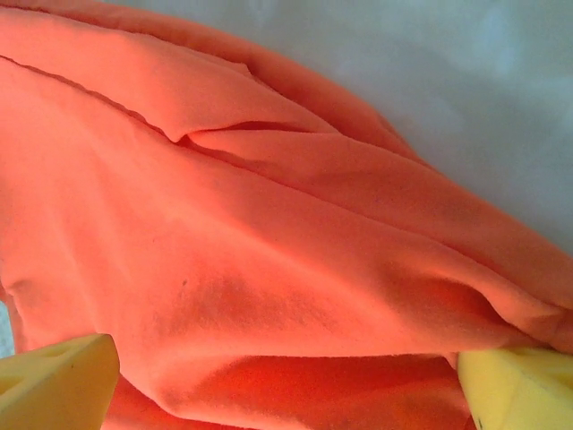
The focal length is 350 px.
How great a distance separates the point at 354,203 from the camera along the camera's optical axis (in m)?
0.103

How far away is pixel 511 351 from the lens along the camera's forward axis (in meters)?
0.079

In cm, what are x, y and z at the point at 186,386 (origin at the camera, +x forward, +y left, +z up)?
(12.5, 3.6, -6.0)

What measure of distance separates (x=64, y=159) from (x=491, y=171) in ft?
0.625

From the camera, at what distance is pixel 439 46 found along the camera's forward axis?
10.1cm

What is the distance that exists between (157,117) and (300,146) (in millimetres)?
58

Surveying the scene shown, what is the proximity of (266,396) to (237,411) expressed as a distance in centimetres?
1.1

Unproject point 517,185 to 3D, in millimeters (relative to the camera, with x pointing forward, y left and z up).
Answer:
(97, -64, 9)

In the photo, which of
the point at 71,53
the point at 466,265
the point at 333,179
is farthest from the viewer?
the point at 71,53

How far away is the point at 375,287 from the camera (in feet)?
0.289

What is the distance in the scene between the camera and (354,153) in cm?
10.2

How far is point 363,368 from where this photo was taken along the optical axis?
0.347 feet

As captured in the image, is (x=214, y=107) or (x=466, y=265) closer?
(x=466, y=265)

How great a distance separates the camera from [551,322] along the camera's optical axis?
8.1cm

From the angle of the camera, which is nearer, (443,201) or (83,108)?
(443,201)

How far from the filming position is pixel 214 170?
0.386 feet

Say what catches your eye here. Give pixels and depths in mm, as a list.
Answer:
- red-orange cloth (268, 251): 105 mm

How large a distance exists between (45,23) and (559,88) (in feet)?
0.667
